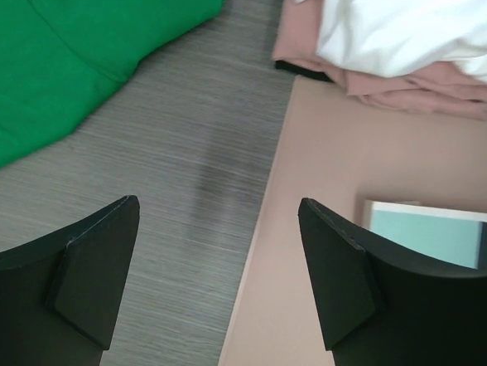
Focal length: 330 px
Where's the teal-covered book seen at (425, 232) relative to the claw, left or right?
That's right.
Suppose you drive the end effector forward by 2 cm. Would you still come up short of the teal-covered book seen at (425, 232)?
Yes
